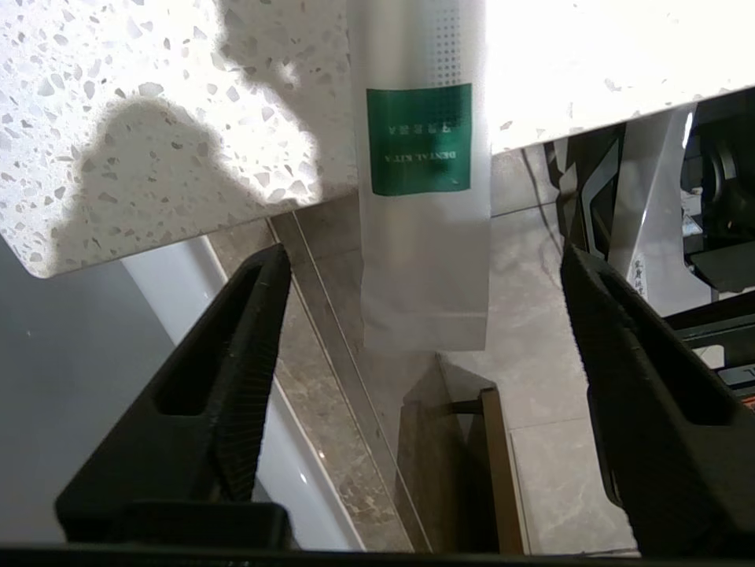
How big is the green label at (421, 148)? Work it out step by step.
True size ≈ 2.7 cm
Edges: (418, 89), (424, 192)
Size in the image = sqrt((424 - 418)^2 + (192 - 89)^2) = 103 px
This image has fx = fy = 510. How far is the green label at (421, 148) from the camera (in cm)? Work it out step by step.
Depth = focal length * true size / size in the image = 510 * 2.7 / 103 = 13.4 cm
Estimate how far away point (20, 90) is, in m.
0.149
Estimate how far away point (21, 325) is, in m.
0.907
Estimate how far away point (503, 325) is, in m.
1.206
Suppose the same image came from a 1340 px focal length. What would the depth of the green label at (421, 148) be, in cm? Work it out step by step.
Depth = focal length * true size / size in the image = 1340 * 2.7 / 103 = 35.1 cm
